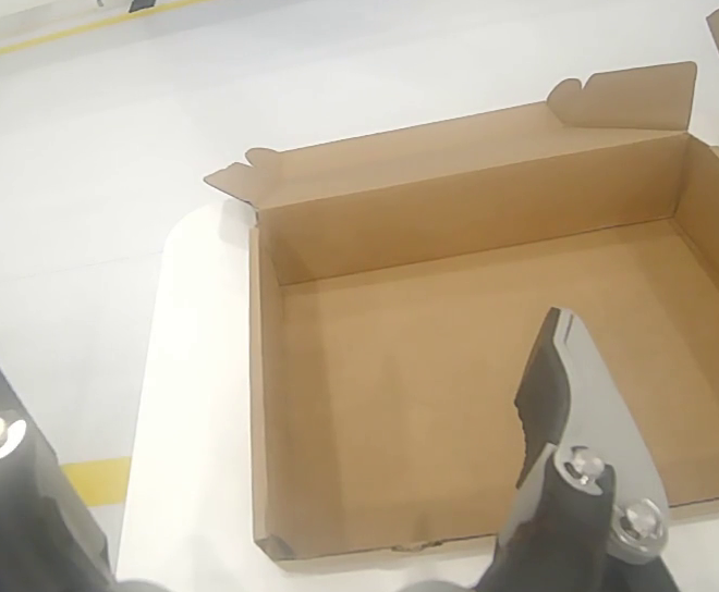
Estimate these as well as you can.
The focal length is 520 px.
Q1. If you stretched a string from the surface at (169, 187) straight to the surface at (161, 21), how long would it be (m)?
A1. Measured in 3D, the distance from the surface at (169, 187) to the surface at (161, 21) is 1.49 m.

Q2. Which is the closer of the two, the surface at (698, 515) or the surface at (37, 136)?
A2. For the surface at (698, 515) versus the surface at (37, 136), closer to the camera is the surface at (698, 515).

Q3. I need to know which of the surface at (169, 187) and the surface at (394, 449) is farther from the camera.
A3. Of the surface at (169, 187) and the surface at (394, 449), the camera is farther from the surface at (169, 187).

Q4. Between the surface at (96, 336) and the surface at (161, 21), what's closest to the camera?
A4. Of the surface at (96, 336) and the surface at (161, 21), nearest the camera position is the surface at (96, 336).

